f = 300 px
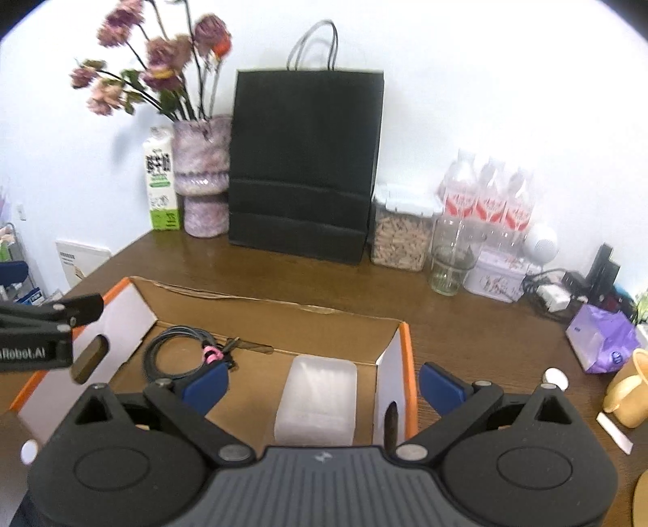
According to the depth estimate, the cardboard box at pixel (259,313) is 12.4 in from the camera.
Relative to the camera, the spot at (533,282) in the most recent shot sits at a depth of 19.6 in.
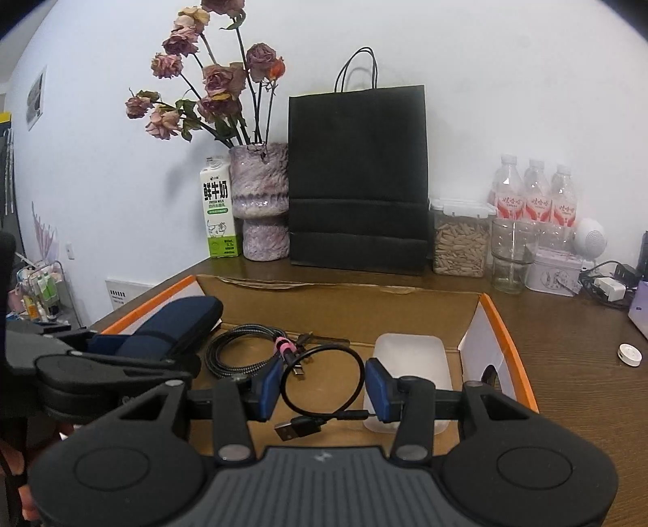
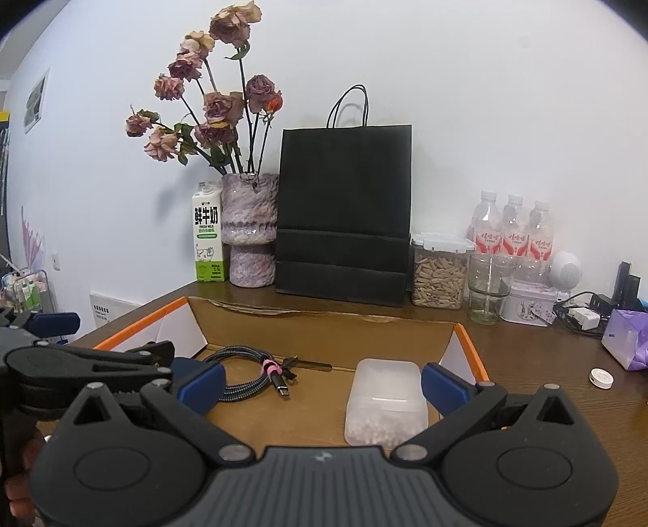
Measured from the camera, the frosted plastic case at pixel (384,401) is 8.8 in away.
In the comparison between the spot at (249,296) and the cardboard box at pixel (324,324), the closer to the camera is the cardboard box at pixel (324,324).
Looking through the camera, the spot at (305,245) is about 22.5 in away.
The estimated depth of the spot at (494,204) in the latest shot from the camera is 20.2 in.
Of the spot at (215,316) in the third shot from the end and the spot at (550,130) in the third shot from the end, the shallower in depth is the spot at (215,316) in the third shot from the end.
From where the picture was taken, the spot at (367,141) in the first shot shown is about 16.2 in away.
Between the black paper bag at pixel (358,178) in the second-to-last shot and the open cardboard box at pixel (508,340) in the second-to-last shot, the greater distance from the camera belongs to the black paper bag.
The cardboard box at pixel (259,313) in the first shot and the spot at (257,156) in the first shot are 11.8 in apart.
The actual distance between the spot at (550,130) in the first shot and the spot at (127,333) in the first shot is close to 30.3 in.
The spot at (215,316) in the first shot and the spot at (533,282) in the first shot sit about 22.5 in from each other.
